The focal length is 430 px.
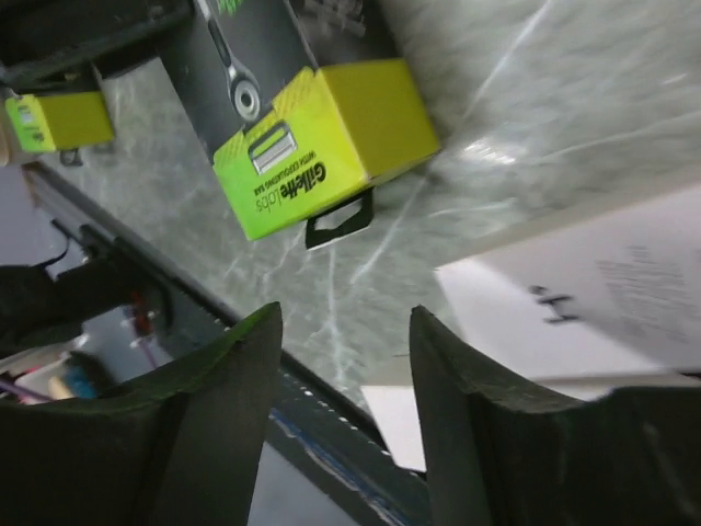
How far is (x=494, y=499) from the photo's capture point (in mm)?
60

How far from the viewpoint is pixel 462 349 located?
0.100m

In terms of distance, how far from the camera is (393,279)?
248 mm

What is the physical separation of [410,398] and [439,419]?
144 millimetres

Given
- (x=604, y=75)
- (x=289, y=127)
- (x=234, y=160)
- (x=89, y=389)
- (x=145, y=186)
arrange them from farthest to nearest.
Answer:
(x=89, y=389) → (x=145, y=186) → (x=234, y=160) → (x=289, y=127) → (x=604, y=75)

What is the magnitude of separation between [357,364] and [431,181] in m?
0.148

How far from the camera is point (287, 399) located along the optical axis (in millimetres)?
385

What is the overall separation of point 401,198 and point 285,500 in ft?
1.326

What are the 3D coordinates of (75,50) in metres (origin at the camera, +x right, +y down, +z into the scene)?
(-0.121, -0.090, 0.182)

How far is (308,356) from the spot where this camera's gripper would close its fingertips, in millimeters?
199

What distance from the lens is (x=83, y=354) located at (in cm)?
81.0

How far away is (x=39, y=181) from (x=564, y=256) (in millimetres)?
737

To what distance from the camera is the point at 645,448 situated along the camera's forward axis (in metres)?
0.030

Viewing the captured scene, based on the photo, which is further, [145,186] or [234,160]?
[145,186]

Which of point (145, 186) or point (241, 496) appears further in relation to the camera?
point (145, 186)

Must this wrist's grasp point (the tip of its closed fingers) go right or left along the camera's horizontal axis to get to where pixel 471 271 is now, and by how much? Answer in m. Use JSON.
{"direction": "right", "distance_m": 0.050}

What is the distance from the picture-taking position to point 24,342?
0.421 meters

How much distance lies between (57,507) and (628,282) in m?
0.149

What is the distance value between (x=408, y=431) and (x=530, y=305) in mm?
114

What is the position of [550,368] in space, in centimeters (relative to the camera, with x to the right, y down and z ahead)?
(7.3, 4.1, 16.4)

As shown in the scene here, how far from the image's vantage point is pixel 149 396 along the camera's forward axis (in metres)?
0.070

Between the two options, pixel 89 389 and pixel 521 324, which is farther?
pixel 89 389

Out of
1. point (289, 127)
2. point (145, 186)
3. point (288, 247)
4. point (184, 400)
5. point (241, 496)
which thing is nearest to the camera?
point (184, 400)

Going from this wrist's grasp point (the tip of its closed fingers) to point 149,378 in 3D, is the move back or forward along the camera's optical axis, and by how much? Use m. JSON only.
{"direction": "back", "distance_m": 0.066}

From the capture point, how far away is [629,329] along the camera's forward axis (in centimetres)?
14.0

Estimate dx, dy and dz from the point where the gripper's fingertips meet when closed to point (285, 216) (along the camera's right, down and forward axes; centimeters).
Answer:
(-2.9, -3.9, 5.3)

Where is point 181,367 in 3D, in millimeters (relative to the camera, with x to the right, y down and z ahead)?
(-37, 22, 89)
